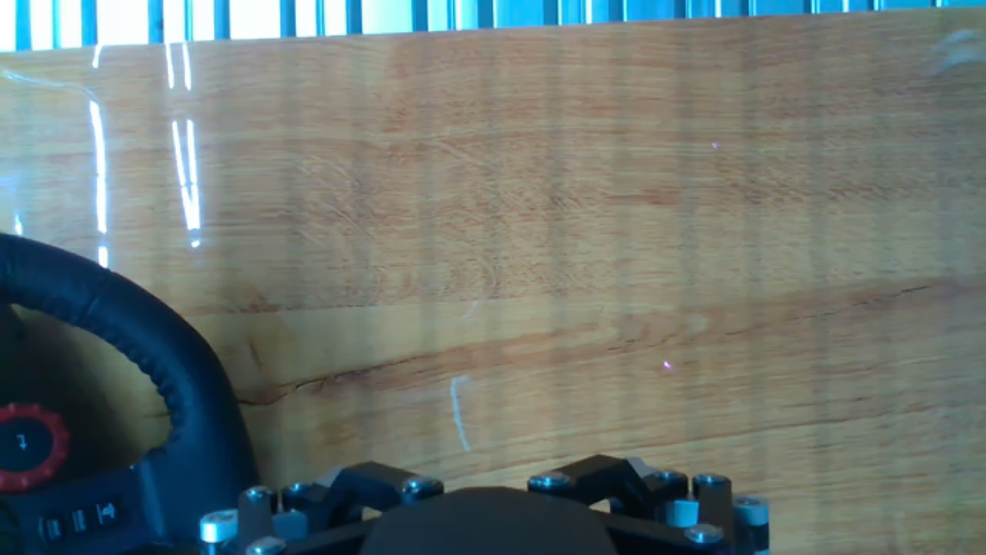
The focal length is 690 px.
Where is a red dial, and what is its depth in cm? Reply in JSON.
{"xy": [33, 429], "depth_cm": 29.0}
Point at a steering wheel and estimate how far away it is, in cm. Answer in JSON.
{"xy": [142, 503], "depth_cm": 30.8}
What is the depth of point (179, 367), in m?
0.330
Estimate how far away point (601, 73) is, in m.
0.424
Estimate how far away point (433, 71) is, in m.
0.422
